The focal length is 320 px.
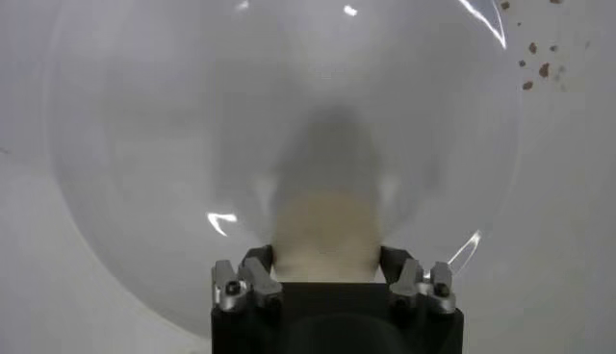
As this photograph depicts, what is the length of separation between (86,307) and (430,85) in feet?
1.004

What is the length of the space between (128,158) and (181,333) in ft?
0.450

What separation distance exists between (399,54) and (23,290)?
32.3cm

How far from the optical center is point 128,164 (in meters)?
0.219

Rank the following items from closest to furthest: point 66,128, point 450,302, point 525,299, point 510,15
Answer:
1. point 450,302
2. point 66,128
3. point 510,15
4. point 525,299

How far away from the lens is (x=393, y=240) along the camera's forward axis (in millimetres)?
250

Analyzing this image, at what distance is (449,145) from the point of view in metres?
0.247

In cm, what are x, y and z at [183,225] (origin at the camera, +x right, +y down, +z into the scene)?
(-9.3, 3.3, 23.2)

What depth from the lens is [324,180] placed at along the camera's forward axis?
241mm

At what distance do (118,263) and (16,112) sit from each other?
0.125 m

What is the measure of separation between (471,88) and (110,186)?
0.269m

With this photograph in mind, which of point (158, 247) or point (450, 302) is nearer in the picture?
point (450, 302)

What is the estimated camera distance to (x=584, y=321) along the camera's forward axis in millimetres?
283

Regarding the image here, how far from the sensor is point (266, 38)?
0.226m

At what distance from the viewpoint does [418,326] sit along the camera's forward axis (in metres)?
0.138

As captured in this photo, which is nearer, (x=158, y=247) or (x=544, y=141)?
(x=158, y=247)

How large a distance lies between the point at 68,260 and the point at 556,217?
0.387 metres

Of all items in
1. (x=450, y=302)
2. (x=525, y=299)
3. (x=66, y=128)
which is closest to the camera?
(x=450, y=302)

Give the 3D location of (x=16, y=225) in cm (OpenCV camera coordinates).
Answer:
(-20.8, 3.2, 22.4)

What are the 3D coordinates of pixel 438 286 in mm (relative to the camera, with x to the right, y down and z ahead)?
(62, 51, 155)

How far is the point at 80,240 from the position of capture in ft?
0.753

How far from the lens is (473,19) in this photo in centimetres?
22.8

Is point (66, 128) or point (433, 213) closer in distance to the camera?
point (66, 128)
